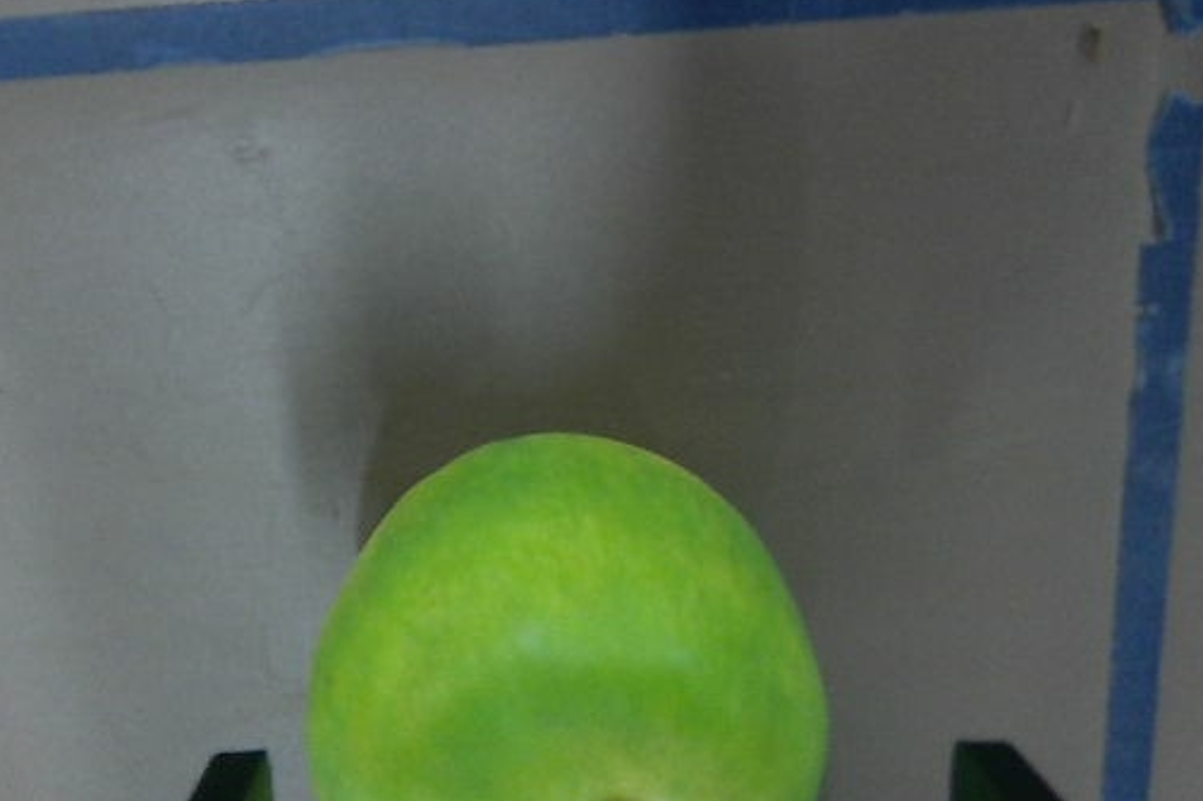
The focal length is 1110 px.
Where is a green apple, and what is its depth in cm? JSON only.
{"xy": [568, 696], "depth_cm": 14.4}
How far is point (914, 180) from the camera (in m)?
0.191
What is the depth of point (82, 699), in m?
0.215
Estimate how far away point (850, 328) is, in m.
0.198
